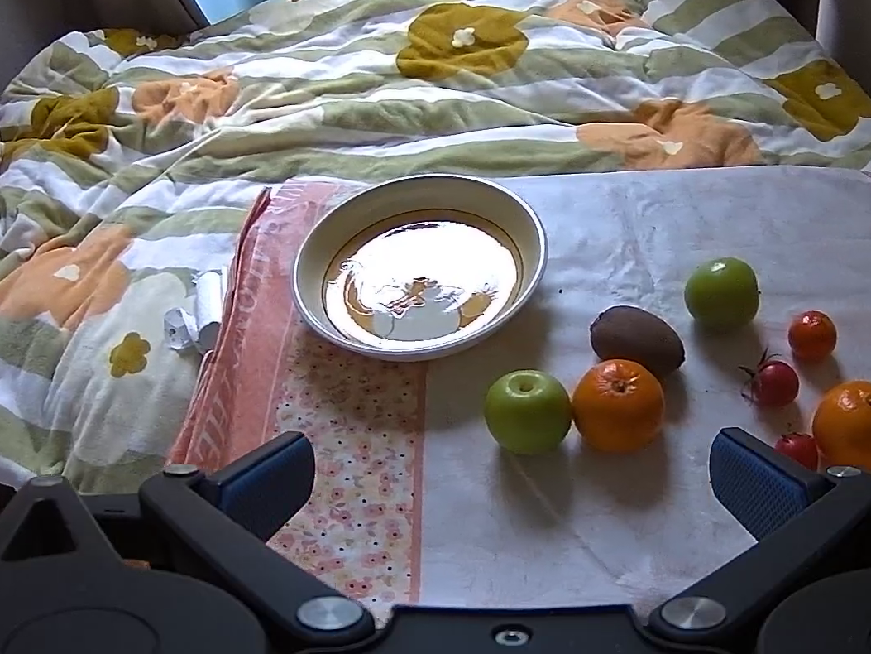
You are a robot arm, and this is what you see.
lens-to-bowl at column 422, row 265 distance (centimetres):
50.1
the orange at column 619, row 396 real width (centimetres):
5.7
